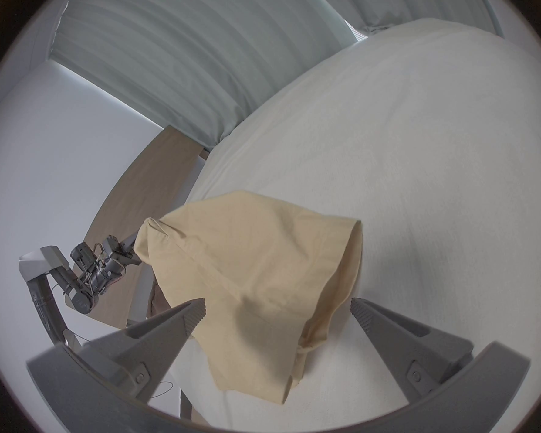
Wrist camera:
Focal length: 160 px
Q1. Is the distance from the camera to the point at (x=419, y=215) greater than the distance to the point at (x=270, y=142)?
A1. no

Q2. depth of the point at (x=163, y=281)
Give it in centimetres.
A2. about 19.6 cm

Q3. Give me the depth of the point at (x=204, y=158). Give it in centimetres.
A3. about 135.7 cm

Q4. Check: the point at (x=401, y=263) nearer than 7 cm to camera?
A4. no

